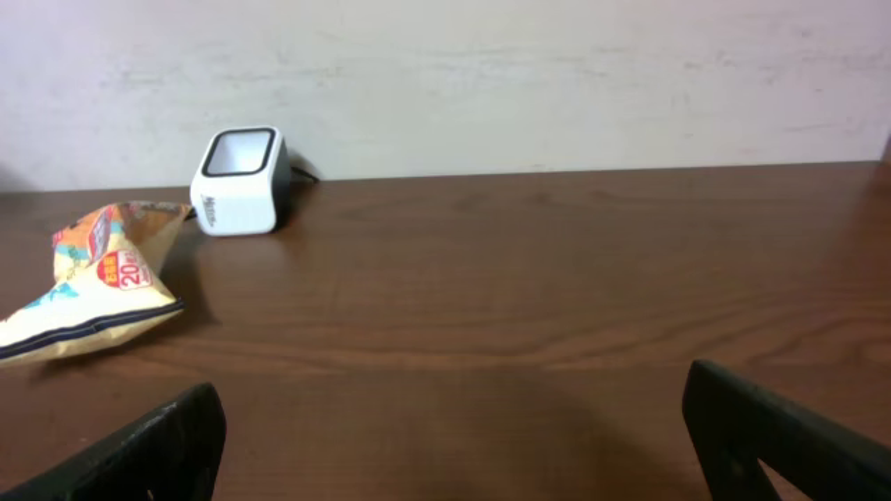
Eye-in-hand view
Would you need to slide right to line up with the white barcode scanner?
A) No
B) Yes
A) No
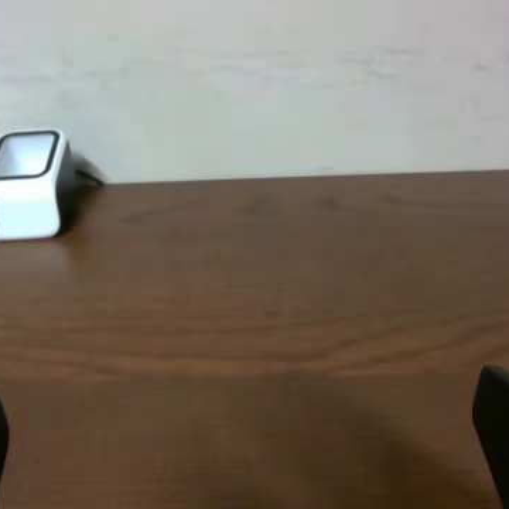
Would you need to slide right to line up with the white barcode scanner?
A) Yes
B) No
B) No
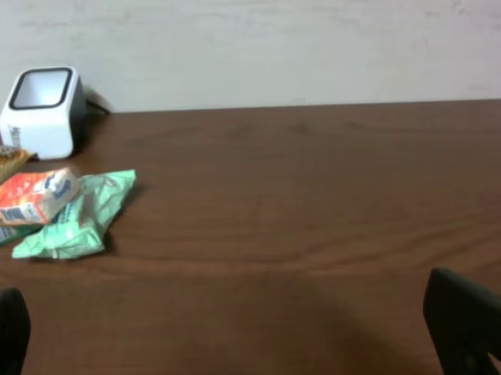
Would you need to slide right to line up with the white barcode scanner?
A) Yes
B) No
B) No
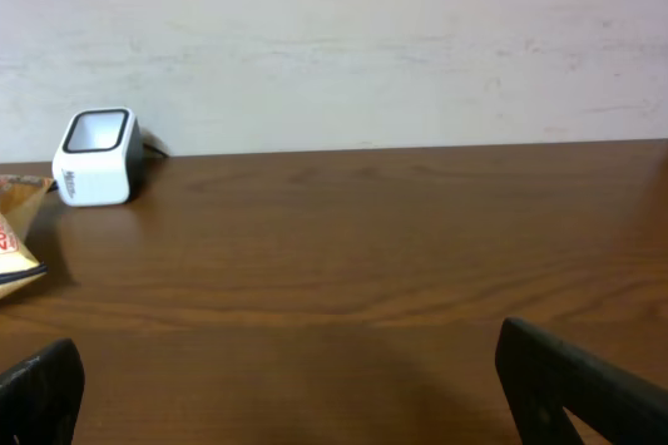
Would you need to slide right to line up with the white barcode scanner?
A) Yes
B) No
B) No
